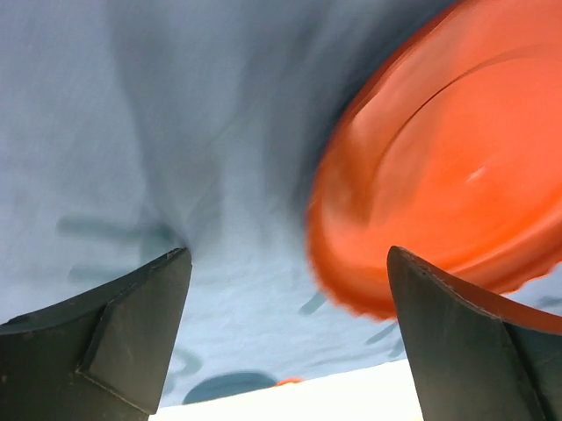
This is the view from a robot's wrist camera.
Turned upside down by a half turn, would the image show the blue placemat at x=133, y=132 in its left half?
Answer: no
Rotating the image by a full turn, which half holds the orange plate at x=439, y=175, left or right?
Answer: right
